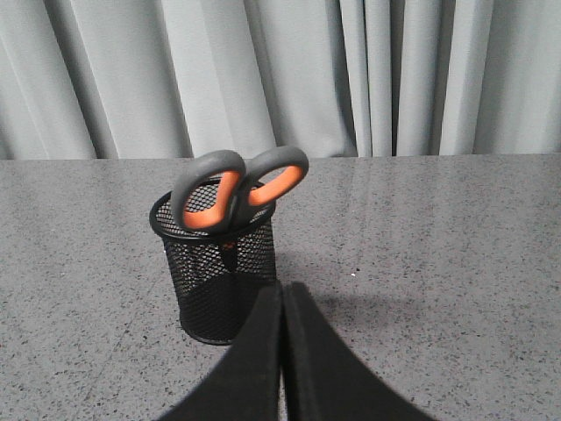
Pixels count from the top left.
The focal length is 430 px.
Can you tell how far the scissors at 238,188 is from the camera? A rough figure will do.
23cm.
Can you tell how far the point at 244,83 is from the camera? A rough figure will do.
59cm.
Can you tell how far the bucket at 220,273 is from the camera? A rough figure will do.
28cm.
